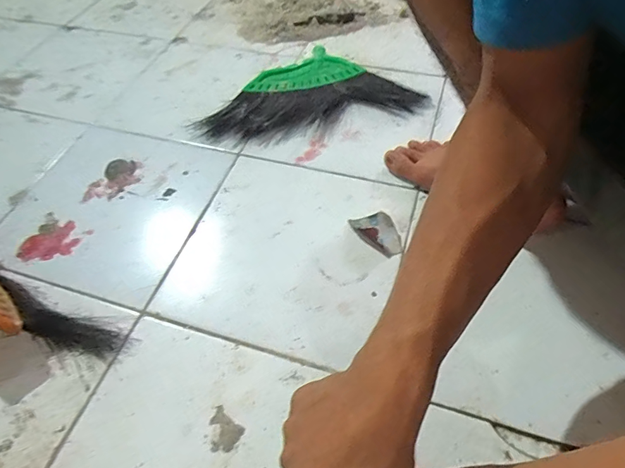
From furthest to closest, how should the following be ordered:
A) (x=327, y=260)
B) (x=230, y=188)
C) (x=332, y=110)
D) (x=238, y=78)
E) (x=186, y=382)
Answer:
(x=238, y=78), (x=332, y=110), (x=230, y=188), (x=327, y=260), (x=186, y=382)

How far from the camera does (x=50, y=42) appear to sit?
36.92 inches

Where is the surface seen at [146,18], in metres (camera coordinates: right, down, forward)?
(-0.396, -0.515, 0.978)

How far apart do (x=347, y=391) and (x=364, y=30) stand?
0.830 metres

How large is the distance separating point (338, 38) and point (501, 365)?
2.349ft

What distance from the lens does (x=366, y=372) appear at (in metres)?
0.282

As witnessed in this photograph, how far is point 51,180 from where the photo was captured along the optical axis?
679 mm

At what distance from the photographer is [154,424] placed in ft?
1.459

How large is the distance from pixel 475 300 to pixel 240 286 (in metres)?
0.323

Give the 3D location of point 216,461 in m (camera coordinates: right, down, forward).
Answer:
(-0.099, 0.234, 0.420)

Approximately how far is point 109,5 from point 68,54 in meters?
0.221

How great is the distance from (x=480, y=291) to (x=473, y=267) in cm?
2.2

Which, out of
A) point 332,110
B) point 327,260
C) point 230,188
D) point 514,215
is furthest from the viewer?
point 332,110

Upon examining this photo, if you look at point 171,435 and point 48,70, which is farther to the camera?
point 48,70

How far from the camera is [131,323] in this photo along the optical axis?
51.6cm

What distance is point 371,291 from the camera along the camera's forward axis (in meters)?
0.525

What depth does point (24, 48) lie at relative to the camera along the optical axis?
36.78 inches

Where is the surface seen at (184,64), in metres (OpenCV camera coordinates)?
(-0.265, -0.350, 0.848)

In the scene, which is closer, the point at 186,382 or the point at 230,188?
the point at 186,382

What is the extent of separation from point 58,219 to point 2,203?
0.107m

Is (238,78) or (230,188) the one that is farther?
(238,78)

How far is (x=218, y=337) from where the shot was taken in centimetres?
49.8

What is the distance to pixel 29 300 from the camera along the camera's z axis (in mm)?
531
